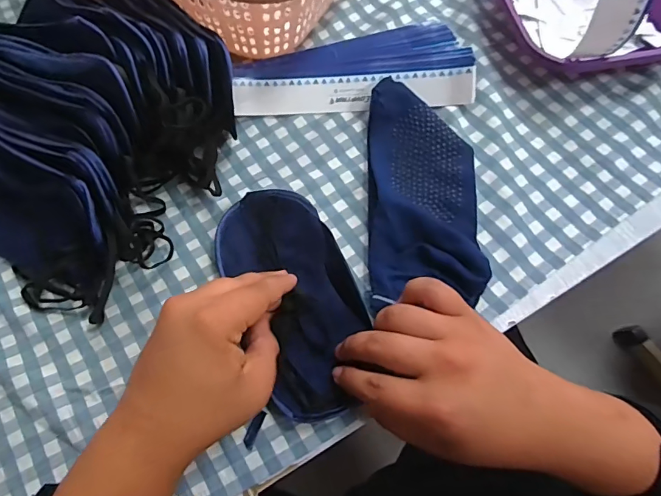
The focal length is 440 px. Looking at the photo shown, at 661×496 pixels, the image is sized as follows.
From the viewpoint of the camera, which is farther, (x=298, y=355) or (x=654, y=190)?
(x=654, y=190)

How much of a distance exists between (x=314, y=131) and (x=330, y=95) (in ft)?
0.127

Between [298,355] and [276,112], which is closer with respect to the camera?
[298,355]

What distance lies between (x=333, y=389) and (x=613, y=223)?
0.859 feet

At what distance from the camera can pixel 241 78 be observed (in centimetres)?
38.2

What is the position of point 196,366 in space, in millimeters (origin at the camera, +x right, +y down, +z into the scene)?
(-74, 64, 231)

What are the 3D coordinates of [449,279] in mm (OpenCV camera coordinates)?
(82, 22, 325)

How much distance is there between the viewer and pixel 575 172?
1.293ft

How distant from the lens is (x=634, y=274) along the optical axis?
4.134 ft

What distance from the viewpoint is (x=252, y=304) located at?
10.20 inches

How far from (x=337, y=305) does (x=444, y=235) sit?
0.095 metres

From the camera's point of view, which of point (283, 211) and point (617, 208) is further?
point (617, 208)

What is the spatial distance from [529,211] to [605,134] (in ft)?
0.359

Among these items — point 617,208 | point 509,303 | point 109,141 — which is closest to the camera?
point 109,141

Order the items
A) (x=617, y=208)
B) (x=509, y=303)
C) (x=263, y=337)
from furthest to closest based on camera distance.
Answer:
(x=617, y=208) > (x=509, y=303) > (x=263, y=337)

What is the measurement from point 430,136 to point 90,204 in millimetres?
277

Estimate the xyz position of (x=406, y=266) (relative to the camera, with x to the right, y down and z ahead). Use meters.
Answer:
(0.054, 0.013, 0.336)

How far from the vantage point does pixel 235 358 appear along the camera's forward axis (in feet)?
0.801

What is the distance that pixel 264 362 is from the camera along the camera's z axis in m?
0.266

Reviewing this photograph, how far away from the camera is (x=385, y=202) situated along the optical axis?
0.348 meters

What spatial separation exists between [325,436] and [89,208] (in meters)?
0.226

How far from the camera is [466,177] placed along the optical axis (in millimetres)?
369

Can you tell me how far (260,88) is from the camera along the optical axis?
0.388 m
